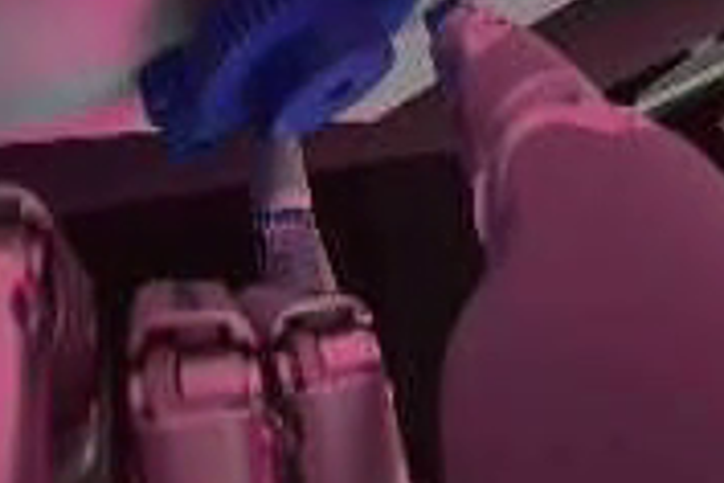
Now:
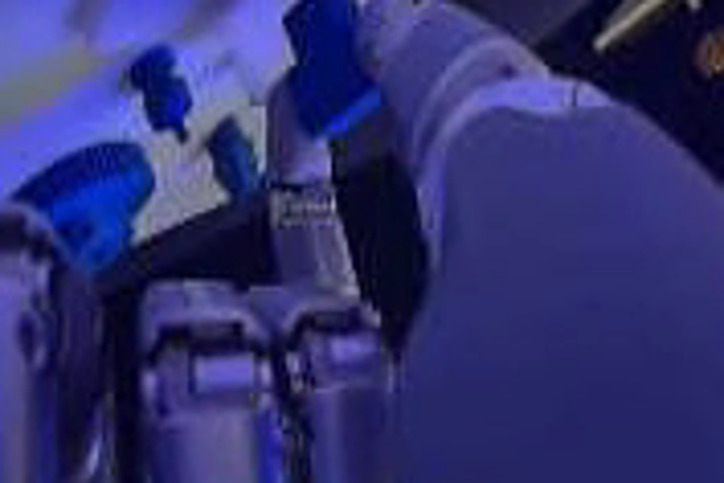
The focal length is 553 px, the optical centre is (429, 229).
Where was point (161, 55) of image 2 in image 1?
out of view
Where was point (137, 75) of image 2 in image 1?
out of view
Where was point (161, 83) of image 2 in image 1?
out of view
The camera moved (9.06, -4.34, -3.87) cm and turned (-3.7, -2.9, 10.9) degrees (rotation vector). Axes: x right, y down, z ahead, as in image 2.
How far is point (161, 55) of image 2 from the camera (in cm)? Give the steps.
Same point in image 1: out of view, so can't triangulate
Depth ≈ 13.9 cm
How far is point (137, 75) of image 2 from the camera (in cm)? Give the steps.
Same point in image 1: out of view, so can't triangulate
Depth ≈ 13.8 cm
